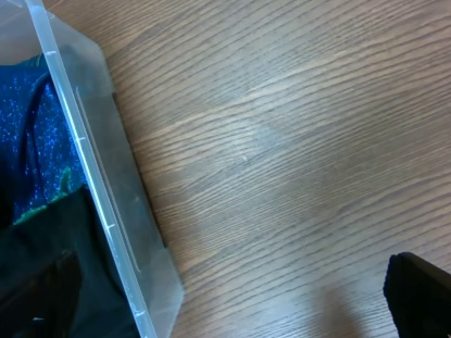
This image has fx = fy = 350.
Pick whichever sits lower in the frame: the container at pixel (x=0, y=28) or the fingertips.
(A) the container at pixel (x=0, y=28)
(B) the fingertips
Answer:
(B)
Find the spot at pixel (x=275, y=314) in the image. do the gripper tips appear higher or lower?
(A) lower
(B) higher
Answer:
(B)
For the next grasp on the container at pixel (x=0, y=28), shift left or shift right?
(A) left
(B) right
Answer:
(A)
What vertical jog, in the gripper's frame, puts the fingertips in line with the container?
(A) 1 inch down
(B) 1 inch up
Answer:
(B)
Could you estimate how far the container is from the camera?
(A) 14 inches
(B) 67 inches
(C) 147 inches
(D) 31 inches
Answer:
(A)
